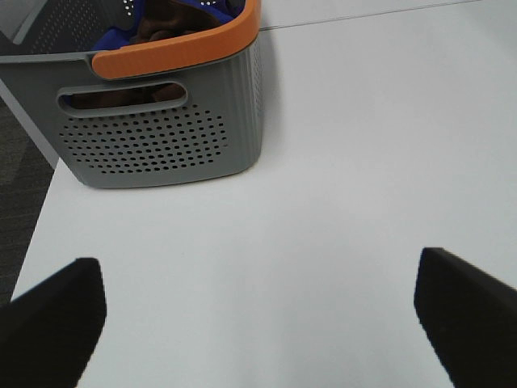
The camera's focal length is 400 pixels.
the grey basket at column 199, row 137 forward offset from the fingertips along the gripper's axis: 0.307 m
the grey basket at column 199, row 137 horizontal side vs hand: left
